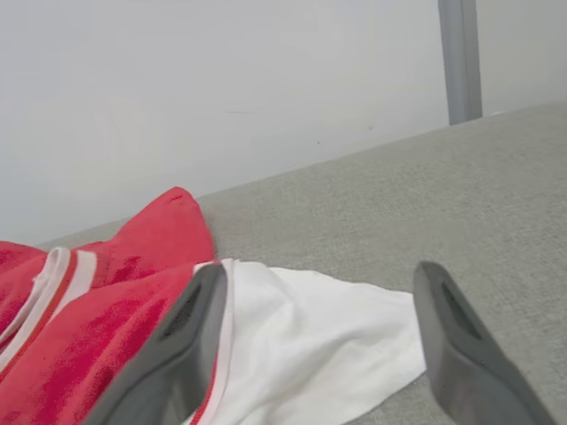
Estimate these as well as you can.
how far between the pale wall at pixel (86,49) and the surface at (392,184) about 379mm
What's the depth of the pale wall at pixel (86,49) in this frame? about 510mm
How far is the surface at (356,291) from the surface at (337,143)? about 409mm
